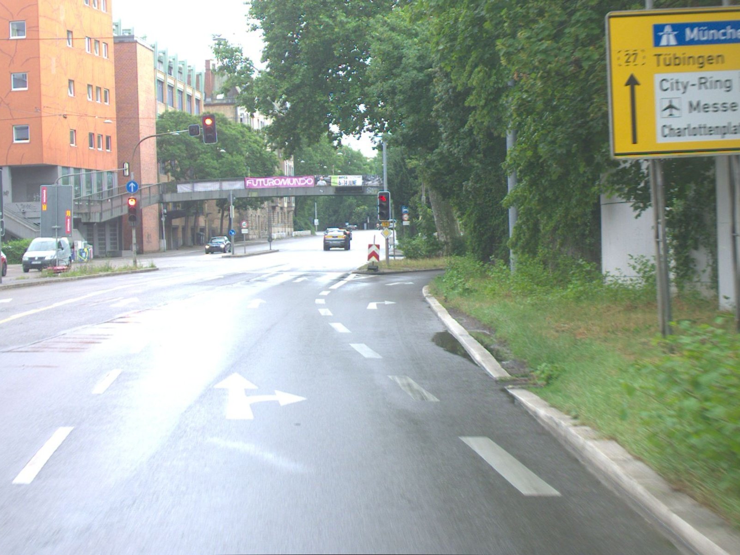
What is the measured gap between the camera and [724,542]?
7934mm

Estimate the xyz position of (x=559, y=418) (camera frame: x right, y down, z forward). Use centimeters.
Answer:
(169, 124, 1410)

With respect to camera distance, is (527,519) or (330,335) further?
(330,335)

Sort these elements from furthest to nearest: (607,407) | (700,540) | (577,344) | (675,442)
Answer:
(577,344) > (607,407) > (675,442) > (700,540)

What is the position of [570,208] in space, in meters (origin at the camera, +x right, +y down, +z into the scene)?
(4.73, -1.61, 37.50)

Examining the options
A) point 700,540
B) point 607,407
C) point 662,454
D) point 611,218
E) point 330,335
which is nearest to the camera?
point 700,540

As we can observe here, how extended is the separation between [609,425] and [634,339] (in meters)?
6.22

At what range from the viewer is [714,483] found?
9010 mm

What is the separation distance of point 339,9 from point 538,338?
55.6 meters

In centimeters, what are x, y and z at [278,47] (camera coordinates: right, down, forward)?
(-460, -1140, 7906)

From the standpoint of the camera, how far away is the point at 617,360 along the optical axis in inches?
661

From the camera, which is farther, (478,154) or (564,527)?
(478,154)

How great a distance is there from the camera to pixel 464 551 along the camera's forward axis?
8259 millimetres

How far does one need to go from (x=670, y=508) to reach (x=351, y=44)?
66.5m

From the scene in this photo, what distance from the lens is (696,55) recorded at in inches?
636

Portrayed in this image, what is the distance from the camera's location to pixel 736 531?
8186 millimetres

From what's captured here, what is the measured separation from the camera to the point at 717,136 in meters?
16.2

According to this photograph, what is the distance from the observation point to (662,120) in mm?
16218

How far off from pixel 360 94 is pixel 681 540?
227ft

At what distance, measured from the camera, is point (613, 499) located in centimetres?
979

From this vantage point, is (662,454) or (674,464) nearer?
(674,464)

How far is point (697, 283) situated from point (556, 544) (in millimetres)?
17425

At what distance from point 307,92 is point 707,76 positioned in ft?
203
